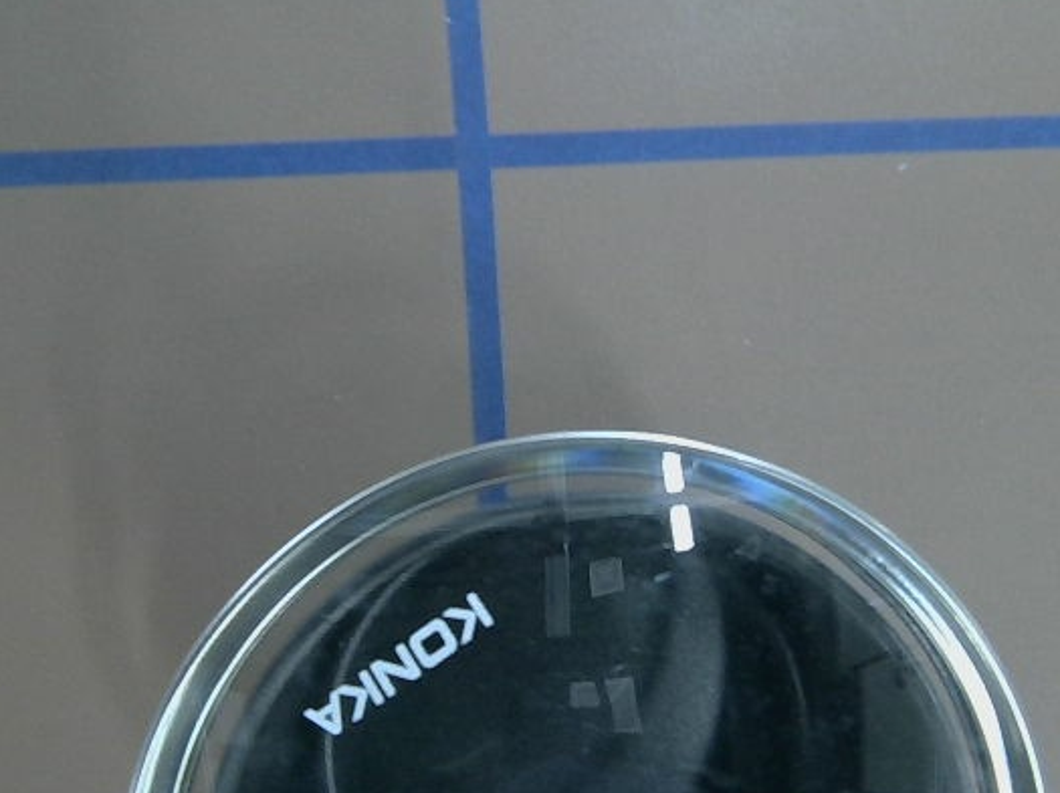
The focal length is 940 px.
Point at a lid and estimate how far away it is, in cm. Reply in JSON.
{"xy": [388, 670], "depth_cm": 22.3}
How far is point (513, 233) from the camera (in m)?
0.290
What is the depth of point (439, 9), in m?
0.285
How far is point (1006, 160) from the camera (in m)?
0.298
